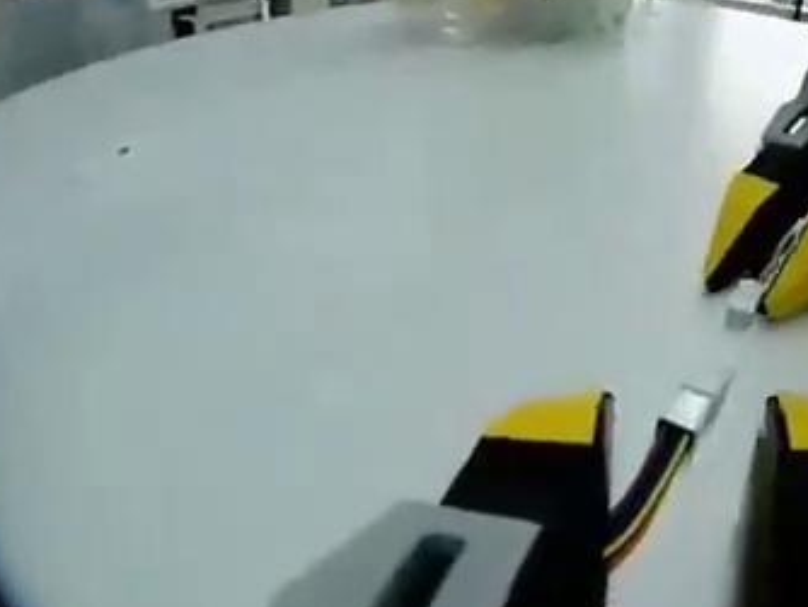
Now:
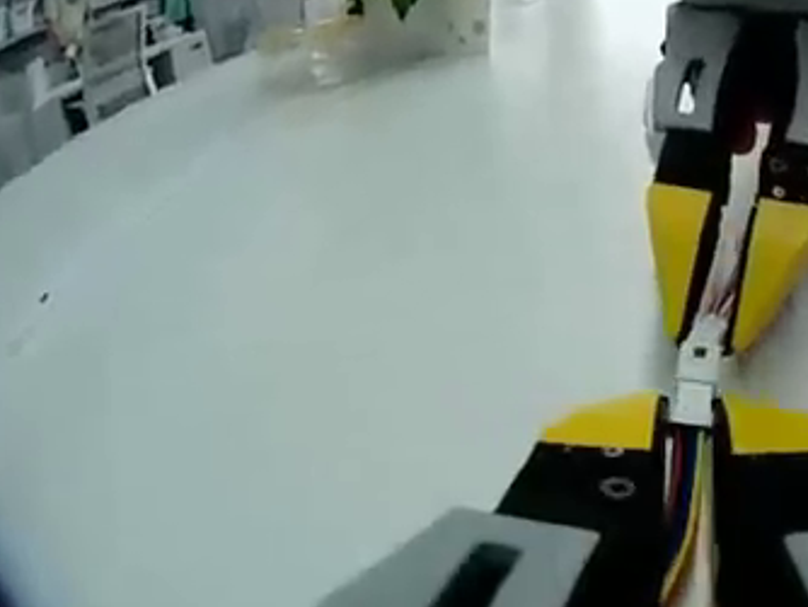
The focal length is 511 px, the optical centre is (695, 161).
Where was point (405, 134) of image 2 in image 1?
[536, 95]
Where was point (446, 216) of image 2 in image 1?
[574, 169]
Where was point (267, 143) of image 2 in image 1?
[390, 77]
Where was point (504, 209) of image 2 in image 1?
[634, 174]
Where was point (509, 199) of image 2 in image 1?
[639, 167]
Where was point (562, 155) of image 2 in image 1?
[694, 142]
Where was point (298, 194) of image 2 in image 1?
[419, 123]
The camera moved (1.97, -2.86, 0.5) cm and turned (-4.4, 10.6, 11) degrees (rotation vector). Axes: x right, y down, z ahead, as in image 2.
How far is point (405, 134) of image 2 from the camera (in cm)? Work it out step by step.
Match in image 1: (536, 95)
Lens distortion: too large to triangulate
Estimated depth ≈ 36.1 cm
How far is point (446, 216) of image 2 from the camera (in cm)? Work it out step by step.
Match in image 1: (574, 169)
Lens distortion: too large to triangulate
Estimated depth ≈ 25.5 cm
